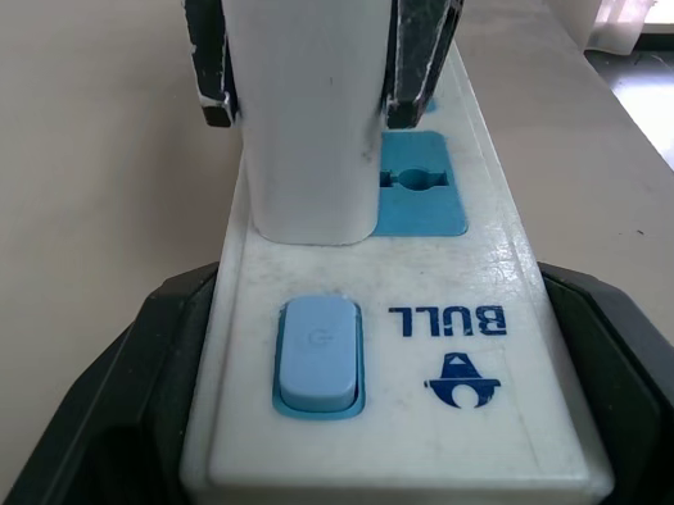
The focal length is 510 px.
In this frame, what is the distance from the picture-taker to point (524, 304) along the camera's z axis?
3.30 inches

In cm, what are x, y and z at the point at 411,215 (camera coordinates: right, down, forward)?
(1.4, -0.7, 9.9)

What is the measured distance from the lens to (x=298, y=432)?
69 mm

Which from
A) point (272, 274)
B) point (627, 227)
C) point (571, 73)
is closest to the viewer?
point (272, 274)

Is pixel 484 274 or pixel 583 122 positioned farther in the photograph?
pixel 583 122

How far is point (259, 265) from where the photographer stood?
90mm

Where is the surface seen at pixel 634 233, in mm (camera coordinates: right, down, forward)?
(91, -6, 157)

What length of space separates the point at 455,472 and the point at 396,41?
0.195ft

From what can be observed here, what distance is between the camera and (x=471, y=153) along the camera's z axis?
11.6 cm

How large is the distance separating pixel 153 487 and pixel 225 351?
2.1 centimetres

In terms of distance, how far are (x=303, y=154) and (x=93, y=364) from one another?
0.04 metres

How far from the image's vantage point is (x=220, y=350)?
0.253ft

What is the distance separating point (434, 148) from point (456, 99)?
0.03 meters

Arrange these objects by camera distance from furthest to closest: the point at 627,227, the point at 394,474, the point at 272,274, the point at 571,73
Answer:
the point at 571,73, the point at 627,227, the point at 272,274, the point at 394,474

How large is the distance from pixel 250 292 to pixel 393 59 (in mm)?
43

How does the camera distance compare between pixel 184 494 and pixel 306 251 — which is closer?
pixel 184 494

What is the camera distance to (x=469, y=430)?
0.228 feet

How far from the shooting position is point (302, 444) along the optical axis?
67mm

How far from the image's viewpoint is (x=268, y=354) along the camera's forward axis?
7.7cm

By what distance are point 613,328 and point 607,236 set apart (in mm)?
97

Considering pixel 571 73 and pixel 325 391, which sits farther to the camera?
pixel 571 73

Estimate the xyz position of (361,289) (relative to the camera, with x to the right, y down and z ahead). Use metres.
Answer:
(0.004, 0.006, 0.086)

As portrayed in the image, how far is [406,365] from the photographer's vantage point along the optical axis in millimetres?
76
